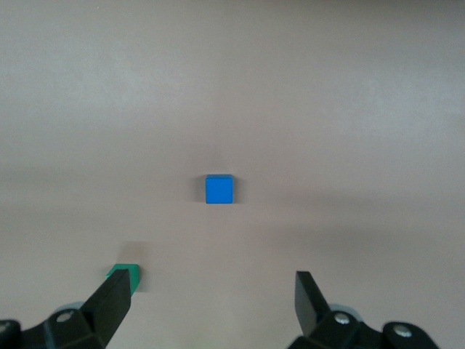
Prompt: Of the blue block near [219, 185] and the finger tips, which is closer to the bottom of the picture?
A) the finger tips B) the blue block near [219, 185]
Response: A

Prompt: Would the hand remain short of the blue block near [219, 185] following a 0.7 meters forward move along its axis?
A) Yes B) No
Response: B

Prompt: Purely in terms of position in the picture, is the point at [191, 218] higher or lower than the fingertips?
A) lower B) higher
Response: B

